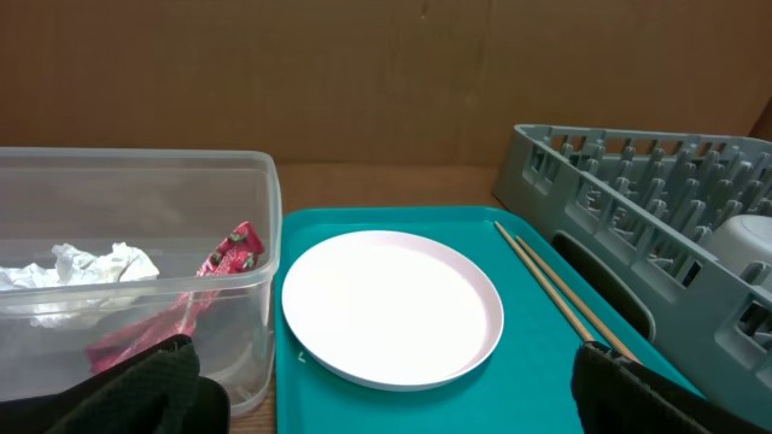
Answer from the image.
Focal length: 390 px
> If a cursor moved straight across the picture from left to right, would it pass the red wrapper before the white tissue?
No.
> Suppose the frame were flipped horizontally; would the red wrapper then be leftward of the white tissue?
Yes.
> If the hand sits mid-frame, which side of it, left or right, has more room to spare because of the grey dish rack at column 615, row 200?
Left.
